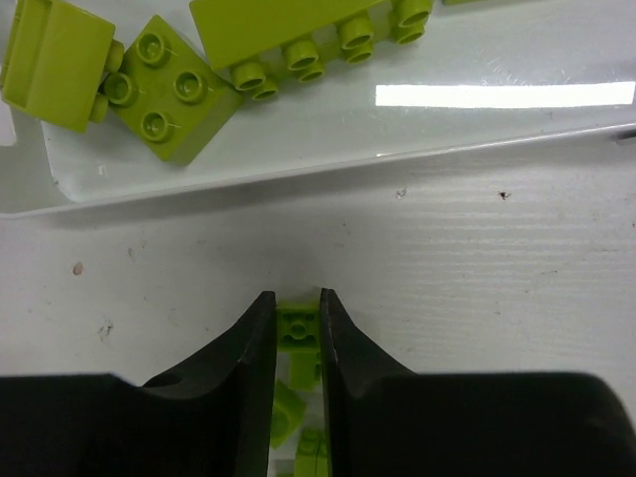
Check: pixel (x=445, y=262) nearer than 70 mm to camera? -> no
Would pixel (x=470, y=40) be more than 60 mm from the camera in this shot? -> yes
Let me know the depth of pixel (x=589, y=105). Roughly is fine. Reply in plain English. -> The distance between the lens and pixel (x=589, y=105) is 131 mm.
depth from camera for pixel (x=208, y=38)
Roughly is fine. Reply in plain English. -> The estimated depth of pixel (x=208, y=38) from the camera is 110 mm.
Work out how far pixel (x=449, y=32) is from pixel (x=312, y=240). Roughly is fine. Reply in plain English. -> A string stretched from pixel (x=449, y=32) to pixel (x=312, y=240) would measure 81 mm.
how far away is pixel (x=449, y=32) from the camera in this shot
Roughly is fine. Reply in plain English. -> The distance from the camera to pixel (x=449, y=32) comes out to 133 mm.
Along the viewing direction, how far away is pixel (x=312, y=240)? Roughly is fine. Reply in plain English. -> The distance from the camera to pixel (x=312, y=240) comes out to 150 mm.
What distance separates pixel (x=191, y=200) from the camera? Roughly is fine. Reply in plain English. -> Along the camera's viewing axis, pixel (x=191, y=200) is 153 mm out.
